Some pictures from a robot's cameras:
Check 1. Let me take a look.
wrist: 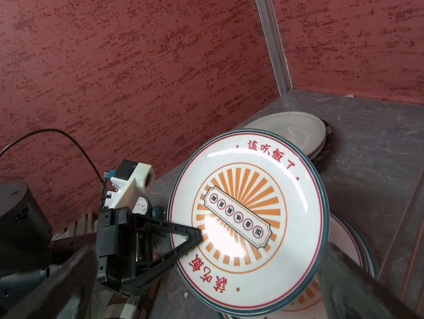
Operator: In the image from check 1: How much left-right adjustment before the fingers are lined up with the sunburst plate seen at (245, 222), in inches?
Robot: Probably 1.9 inches right.
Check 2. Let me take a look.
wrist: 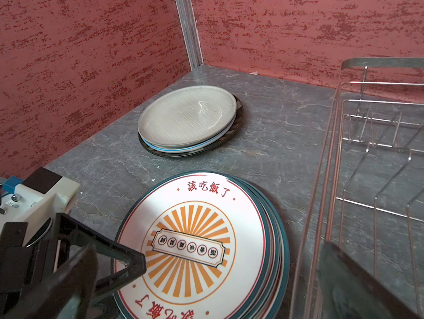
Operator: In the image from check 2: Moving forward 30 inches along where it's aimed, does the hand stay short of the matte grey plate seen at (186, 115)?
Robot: no
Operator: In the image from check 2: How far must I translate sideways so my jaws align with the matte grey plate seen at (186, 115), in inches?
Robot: Close to 1.4 inches left.
